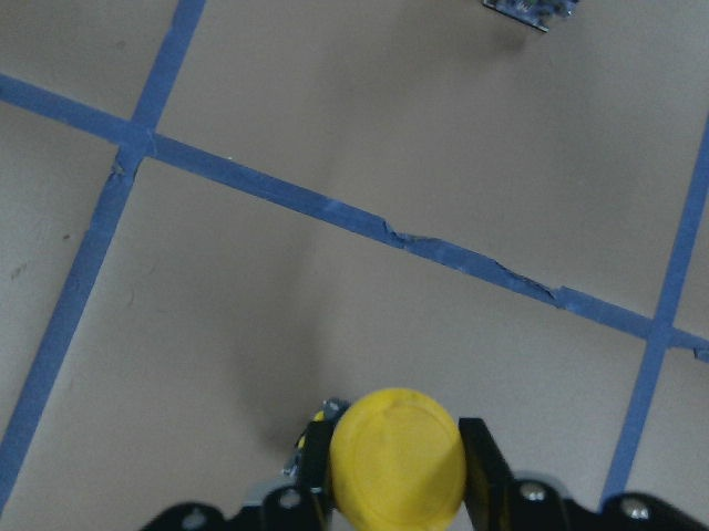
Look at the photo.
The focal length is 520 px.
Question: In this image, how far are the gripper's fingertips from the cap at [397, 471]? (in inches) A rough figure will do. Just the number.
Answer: 1

